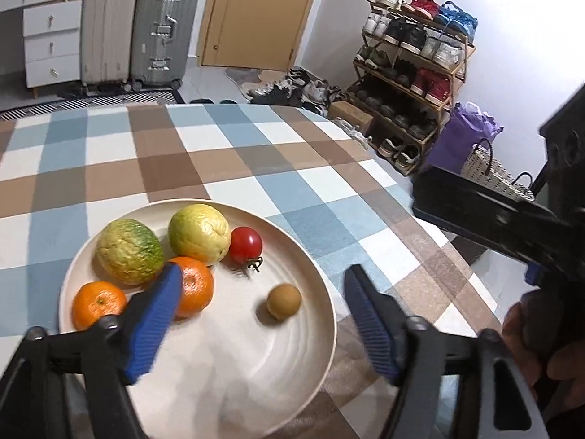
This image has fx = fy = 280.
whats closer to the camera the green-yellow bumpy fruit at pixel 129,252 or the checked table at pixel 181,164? The green-yellow bumpy fruit
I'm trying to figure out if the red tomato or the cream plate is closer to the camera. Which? The cream plate
